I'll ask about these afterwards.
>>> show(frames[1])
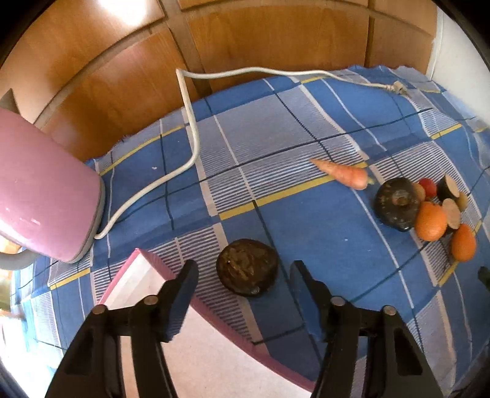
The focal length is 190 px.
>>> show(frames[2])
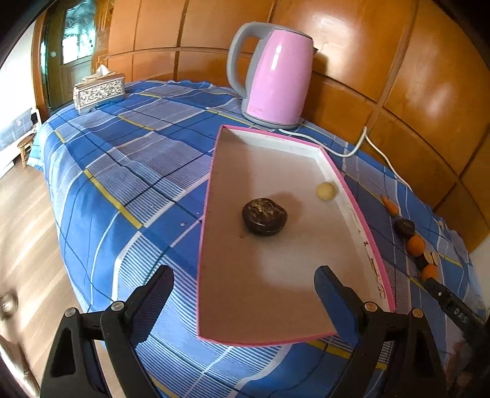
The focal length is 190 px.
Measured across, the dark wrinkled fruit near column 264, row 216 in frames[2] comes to 4cm.
